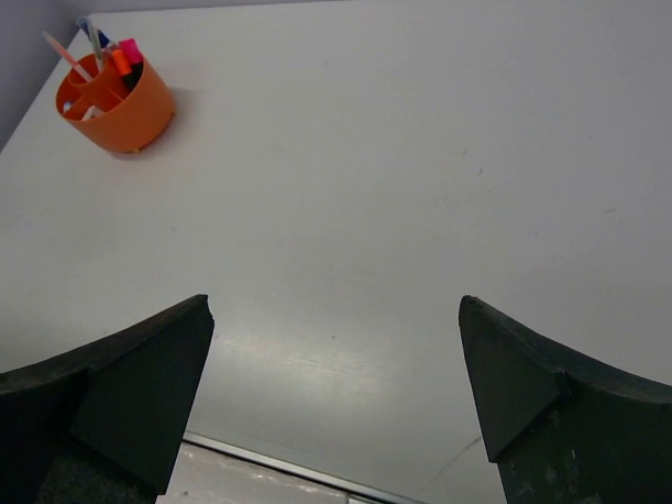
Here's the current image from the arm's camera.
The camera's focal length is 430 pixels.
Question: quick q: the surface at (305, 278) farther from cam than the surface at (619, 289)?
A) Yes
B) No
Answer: A

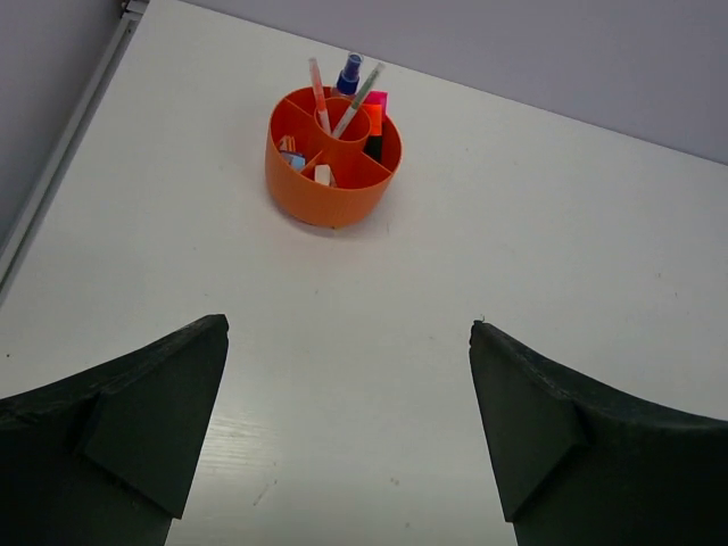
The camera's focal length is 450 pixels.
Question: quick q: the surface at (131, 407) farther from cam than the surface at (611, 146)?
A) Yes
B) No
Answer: B

